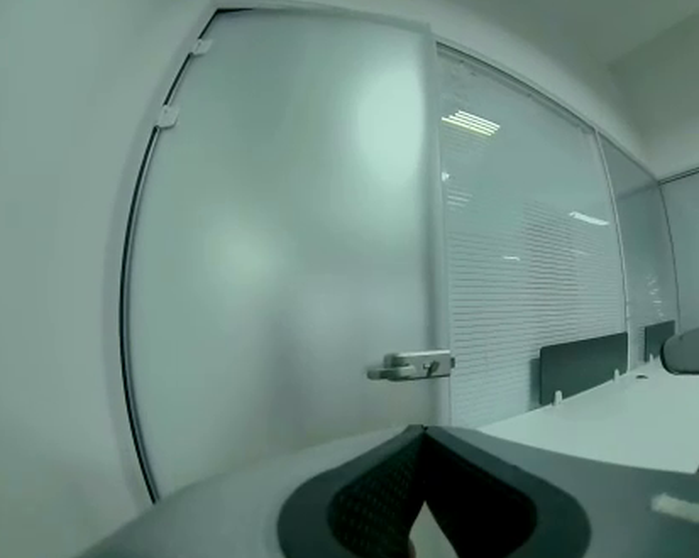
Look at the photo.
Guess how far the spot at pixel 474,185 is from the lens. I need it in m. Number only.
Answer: 0.806
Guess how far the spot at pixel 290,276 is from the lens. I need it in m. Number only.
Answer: 0.677
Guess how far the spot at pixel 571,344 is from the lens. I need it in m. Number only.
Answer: 0.719
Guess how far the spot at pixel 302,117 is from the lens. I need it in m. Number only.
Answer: 0.744
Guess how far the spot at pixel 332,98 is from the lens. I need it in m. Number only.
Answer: 0.770
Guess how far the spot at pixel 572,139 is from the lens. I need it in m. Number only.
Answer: 0.978
